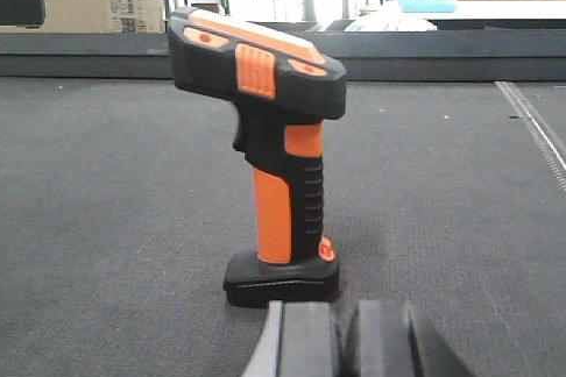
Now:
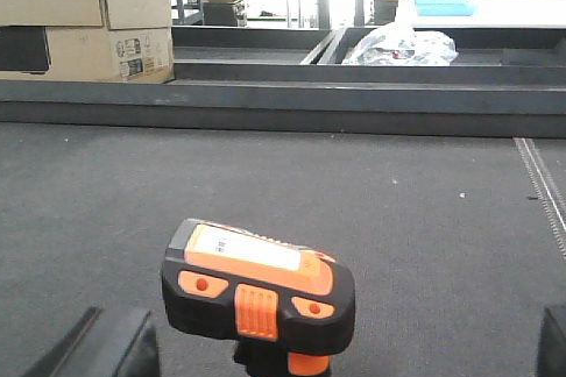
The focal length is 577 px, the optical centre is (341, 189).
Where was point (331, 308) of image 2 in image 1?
[324, 72]
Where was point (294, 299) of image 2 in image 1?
[289, 60]
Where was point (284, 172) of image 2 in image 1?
hidden
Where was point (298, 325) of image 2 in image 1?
[294, 78]
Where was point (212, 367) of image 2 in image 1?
[210, 224]
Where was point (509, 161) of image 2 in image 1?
[491, 95]
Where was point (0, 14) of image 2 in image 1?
out of view
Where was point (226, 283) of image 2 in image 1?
[227, 40]
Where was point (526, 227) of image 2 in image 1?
[508, 136]
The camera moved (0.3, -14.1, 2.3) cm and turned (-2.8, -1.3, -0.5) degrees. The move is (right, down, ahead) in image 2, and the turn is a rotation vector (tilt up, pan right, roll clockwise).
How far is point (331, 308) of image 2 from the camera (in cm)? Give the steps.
In image 1: (324, 72)
Lens distortion: small
Without the rotation = (324, 72) rotated by (2.8, 1.3, 0.5) degrees = (338, 42)
Parallax in y = 42 − 308 = -266 px
Pixels from centre = 42 − 189 = -147 px
Depth = (focal length × move down − pixels from centre × move ahead) ÷ parallax = (577 × (-14.1) − (-147) × 2.3) ÷ (-266) = (-8135.7 − (-338.1)) ÷ (-266) = -7797.6 ÷ (-266) = 29.3 cm
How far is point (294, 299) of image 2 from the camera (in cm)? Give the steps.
In image 1: (289, 60)
Lens distortion: small
Without the rotation = (289, 60) rotated by (2.8, 1.3, 0.5) degrees = (303, 30)
Parallax in y = 30 − 299 = -269 px
Pixels from centre = 30 − 189 = -159 px
Depth = (focal length × move down − pixels from centre × move ahead) ÷ parallax = (577 × (-14.1) − (-159) × 2.3) ÷ (-269) = (-8135.7 − (-365.7)) ÷ (-269) = -7770 ÷ (-269) = 28.9 cm
